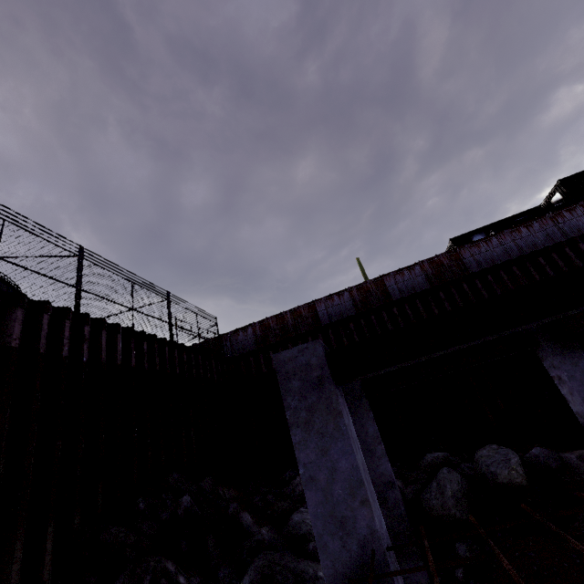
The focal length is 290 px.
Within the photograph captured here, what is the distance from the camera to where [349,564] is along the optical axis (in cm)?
262

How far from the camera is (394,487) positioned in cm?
679

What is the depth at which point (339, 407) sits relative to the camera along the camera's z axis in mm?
3102

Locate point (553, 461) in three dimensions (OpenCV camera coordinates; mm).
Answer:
(6645, 4302, 7422)

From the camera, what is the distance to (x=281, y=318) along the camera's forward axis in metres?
17.0

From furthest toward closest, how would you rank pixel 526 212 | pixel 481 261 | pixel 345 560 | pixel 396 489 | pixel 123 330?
pixel 526 212 → pixel 481 261 → pixel 123 330 → pixel 396 489 → pixel 345 560

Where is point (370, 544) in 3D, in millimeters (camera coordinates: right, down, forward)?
(702, 2270, 2627)

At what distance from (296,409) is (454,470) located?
7.43 meters

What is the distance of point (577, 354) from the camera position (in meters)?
6.66

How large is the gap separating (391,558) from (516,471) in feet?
20.2

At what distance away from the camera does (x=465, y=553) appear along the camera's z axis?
605cm

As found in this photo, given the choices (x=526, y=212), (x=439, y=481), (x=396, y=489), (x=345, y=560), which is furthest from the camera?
(x=526, y=212)

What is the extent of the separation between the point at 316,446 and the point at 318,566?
4.86 m

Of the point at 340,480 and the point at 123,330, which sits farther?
the point at 123,330

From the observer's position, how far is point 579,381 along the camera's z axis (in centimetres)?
648

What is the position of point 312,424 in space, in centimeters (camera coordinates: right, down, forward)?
(22, 142, 312)

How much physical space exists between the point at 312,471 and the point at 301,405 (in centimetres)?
63

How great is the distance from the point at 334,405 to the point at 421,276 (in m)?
14.0

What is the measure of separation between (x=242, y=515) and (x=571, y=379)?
28.6ft

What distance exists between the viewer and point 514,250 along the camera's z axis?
14.6 meters

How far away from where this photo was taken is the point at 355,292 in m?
16.2

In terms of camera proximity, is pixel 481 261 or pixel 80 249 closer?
pixel 80 249

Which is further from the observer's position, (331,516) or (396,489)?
(396,489)
